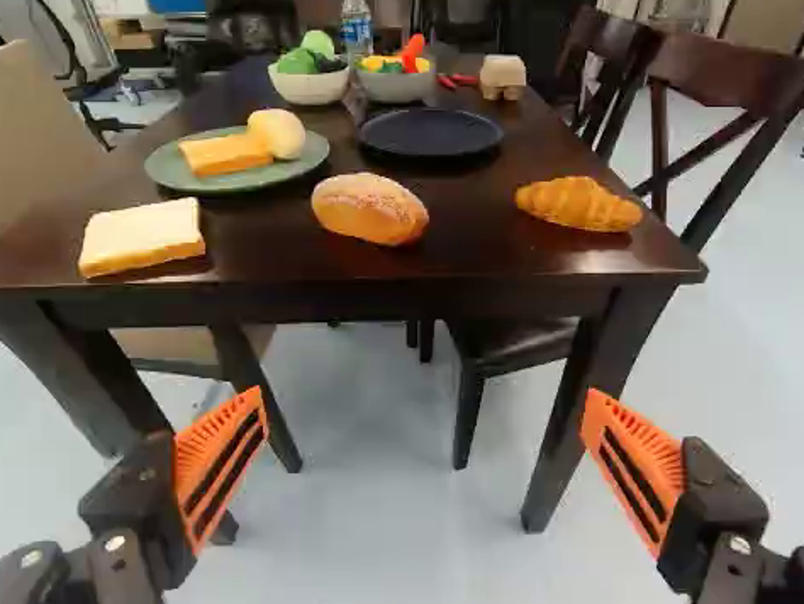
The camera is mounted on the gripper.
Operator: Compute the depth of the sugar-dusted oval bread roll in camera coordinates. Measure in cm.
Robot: Roughly 41 cm
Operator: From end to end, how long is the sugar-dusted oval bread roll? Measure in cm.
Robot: Roughly 13 cm
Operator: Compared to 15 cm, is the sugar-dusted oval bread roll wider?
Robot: No
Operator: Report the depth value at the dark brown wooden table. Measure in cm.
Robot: Roughly 40 cm
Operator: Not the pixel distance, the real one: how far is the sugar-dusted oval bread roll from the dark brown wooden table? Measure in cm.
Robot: Roughly 11 cm
